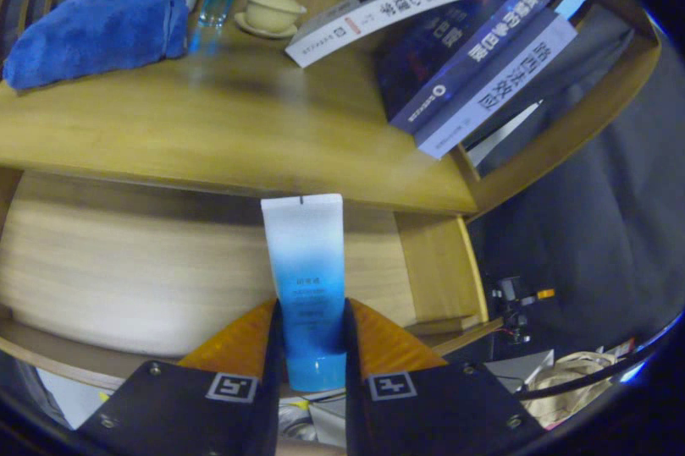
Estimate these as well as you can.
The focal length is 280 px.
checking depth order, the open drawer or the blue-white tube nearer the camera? blue-white tube
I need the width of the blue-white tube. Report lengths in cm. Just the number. 3.2
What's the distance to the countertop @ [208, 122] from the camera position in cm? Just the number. 19.6
